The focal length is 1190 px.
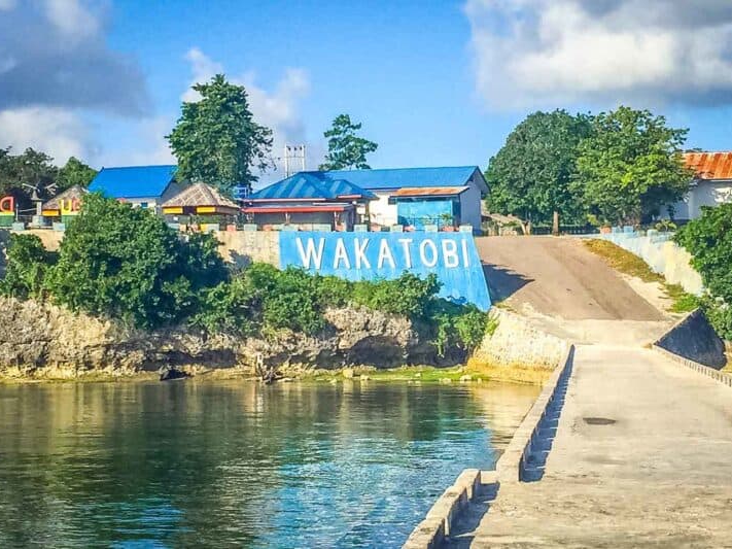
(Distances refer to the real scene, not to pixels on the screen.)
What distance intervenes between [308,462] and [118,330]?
2846cm

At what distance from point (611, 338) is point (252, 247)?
2074 cm

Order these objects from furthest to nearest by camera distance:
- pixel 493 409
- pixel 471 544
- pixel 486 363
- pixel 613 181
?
1. pixel 613 181
2. pixel 486 363
3. pixel 493 409
4. pixel 471 544

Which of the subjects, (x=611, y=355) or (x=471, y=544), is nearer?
(x=471, y=544)

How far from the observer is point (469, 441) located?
122ft

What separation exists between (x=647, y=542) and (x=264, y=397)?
3727 cm

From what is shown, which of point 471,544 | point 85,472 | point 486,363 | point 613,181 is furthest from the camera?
point 613,181

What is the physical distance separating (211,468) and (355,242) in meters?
32.5

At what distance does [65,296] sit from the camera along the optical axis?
6000 cm

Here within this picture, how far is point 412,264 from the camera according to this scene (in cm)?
6412

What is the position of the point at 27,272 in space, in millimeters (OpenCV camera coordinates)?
(-17603, -107, 62069)

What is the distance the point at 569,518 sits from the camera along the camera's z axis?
17.4 meters

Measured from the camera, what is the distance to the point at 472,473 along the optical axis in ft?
63.8

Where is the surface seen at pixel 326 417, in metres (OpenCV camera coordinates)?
(-1.44, 5.28, 44.03)

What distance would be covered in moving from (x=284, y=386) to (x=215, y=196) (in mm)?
20422

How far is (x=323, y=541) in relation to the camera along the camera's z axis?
78.7ft

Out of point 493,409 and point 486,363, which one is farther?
point 486,363

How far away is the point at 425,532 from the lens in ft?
50.6

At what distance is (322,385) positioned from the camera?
188ft

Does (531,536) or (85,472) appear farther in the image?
(85,472)

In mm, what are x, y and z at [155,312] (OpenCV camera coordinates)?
(-10530, 1910, 59867)

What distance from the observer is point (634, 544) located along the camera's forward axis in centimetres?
1579

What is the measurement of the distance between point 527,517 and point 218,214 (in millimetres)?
57665
